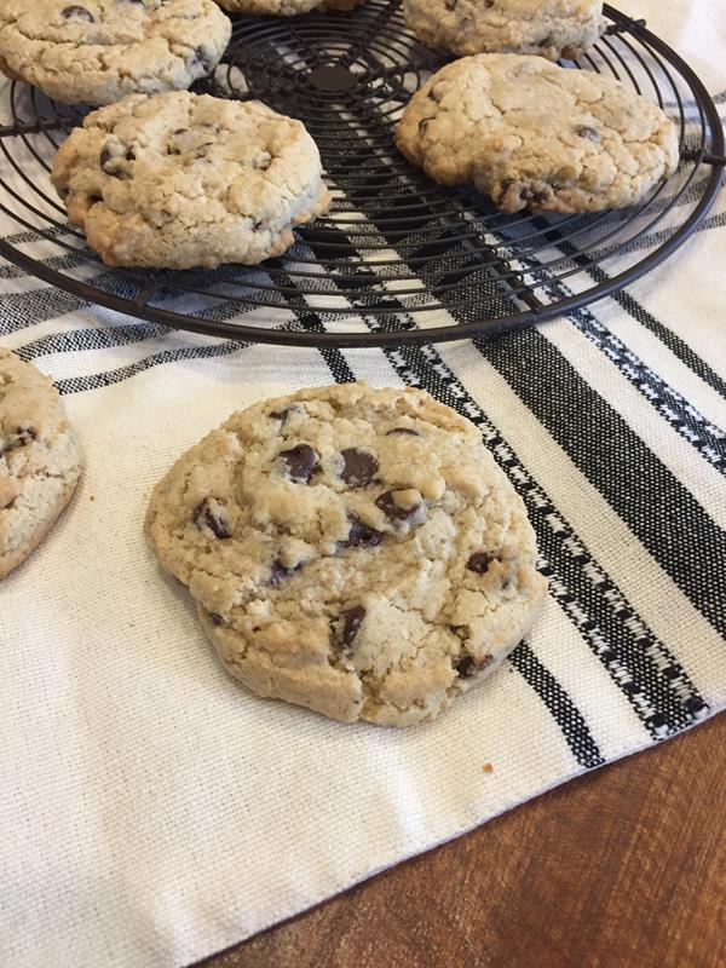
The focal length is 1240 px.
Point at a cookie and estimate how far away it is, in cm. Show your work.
Pixel: (352, 551)
Endpoints: (163, 478), (530, 620)
Span in the image = √((530 - 163)² + (620 - 478)²) = 394 px
Actual span ≈ 8.7 cm
Distance = focal length × actual span / span in the image = 1240 × 8.7 / 394 = 27.4 cm
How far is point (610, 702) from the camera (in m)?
0.271
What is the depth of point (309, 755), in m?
0.261
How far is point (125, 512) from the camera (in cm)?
29.7
